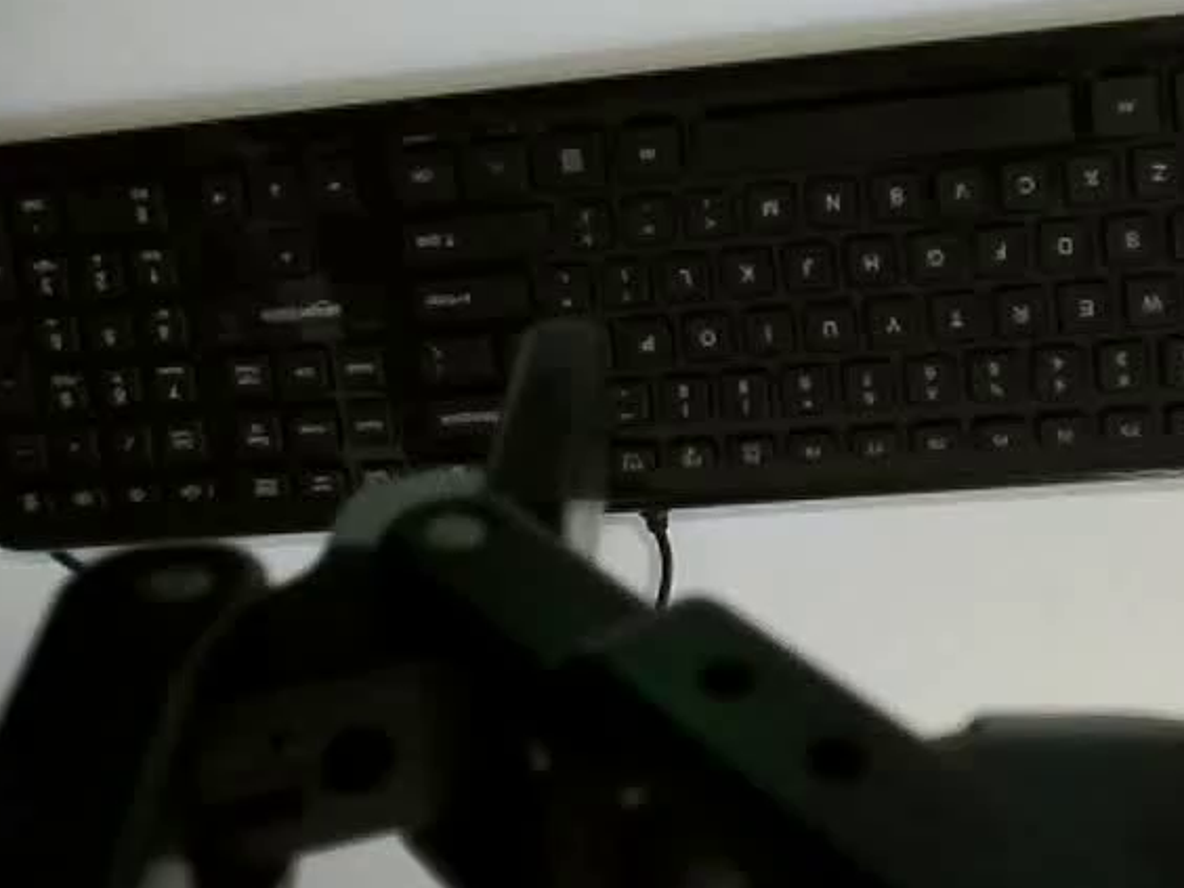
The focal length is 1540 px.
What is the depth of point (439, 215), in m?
0.480
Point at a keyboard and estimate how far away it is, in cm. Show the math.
Pixel: (970, 261)
Opposite edges: (647, 74), (690, 504)
Size in the image = √((690 - 647)² + (504 - 74)²) = 432 px
Physical size ≈ 13.6 cm
Depth = focal length × physical size / size in the image = 1540 × 13.6 / 432 = 48.5 cm
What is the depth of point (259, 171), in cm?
48.5
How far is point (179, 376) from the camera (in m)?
0.502
